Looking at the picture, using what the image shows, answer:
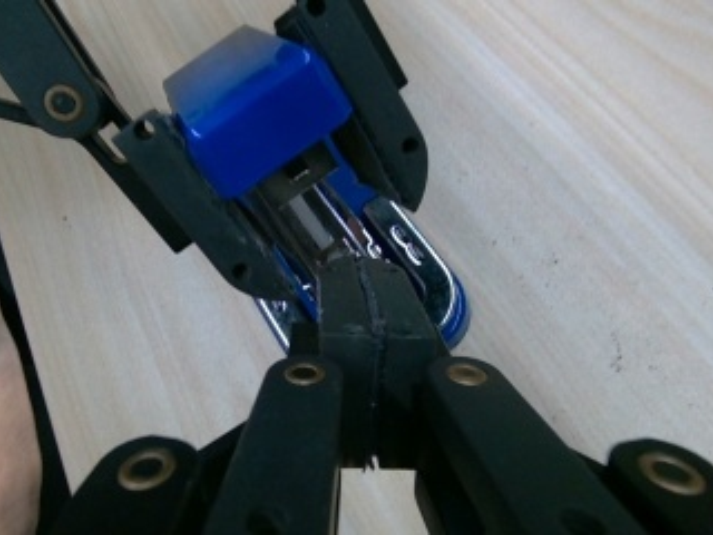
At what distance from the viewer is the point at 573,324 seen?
0.496 ft

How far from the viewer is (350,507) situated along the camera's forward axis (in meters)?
0.14

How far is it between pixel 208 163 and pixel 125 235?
0.13 metres

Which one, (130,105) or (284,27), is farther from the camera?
(130,105)

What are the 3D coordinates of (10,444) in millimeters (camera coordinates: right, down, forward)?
(-120, 61, 157)

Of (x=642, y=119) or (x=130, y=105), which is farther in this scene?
(x=130, y=105)

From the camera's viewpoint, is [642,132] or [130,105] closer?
[642,132]

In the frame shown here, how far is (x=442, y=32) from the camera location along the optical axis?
19.5 centimetres

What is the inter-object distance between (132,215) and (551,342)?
0.16 metres

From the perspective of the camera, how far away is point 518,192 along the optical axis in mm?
167

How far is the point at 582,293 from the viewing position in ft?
0.50

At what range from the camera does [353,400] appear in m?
0.07

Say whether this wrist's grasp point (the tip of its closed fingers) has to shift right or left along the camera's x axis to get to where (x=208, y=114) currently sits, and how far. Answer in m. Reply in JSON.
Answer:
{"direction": "left", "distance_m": 0.021}

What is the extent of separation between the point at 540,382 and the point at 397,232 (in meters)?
0.06

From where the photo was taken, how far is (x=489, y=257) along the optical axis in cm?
16.1

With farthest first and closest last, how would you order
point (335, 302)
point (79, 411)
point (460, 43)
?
point (460, 43) > point (79, 411) > point (335, 302)

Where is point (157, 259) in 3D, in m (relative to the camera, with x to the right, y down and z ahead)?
(-0.076, -0.003, 0.177)

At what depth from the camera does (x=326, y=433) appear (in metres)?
0.05

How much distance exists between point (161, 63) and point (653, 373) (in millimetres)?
220

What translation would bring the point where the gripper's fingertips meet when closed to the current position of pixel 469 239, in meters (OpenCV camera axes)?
(0.038, -0.016, 0.051)

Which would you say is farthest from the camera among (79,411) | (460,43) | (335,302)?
(460,43)

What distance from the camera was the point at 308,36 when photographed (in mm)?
78

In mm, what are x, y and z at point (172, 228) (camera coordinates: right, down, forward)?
(-34, -7, 86)

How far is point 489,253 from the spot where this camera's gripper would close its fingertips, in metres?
0.07

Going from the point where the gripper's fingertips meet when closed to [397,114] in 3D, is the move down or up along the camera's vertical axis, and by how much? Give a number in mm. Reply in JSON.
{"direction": "up", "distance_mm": 32}

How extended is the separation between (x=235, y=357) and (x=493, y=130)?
0.395 feet

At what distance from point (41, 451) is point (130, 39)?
18.2 centimetres
